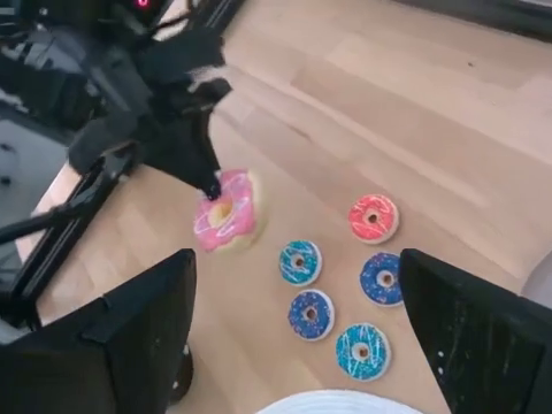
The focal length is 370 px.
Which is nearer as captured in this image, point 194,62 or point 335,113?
point 194,62

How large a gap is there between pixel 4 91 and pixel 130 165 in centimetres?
20.7

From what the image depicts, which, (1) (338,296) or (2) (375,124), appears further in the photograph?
(2) (375,124)

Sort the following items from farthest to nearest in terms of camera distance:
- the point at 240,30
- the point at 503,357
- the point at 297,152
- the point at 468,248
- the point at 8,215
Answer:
the point at 8,215 → the point at 240,30 → the point at 297,152 → the point at 468,248 → the point at 503,357

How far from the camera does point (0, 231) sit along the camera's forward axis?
1.885 ft

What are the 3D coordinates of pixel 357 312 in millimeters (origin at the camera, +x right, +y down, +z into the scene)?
(79, 102, 361)

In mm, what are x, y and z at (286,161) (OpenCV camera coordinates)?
(13, -56, 463)

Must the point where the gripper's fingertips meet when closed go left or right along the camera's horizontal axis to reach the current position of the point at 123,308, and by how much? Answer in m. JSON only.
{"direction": "left", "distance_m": 0.036}

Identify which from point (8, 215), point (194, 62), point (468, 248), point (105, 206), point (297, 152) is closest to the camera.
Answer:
point (194, 62)

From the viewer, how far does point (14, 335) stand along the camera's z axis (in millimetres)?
596

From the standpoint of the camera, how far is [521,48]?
352 millimetres

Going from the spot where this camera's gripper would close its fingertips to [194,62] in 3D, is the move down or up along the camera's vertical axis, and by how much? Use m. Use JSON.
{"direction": "up", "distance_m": 0.134}

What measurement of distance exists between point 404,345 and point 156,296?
31.3 centimetres

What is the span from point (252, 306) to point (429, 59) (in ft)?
1.101

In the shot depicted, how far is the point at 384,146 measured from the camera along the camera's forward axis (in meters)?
0.399

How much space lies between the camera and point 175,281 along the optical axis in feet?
0.256

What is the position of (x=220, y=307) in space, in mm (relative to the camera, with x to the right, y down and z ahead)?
(-68, 122, 450)

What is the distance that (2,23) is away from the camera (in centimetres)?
27.9

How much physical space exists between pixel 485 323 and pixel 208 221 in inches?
10.82

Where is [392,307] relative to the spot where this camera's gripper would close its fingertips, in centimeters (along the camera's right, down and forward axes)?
(9.9, 7.5, 23.6)

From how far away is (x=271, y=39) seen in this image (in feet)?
1.779

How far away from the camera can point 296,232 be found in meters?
0.425

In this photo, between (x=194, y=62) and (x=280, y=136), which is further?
(x=280, y=136)

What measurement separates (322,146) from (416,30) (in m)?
0.166

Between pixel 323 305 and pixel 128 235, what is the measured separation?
14.26 inches

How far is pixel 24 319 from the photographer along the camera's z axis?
0.668 meters

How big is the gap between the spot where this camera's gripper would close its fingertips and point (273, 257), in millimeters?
325
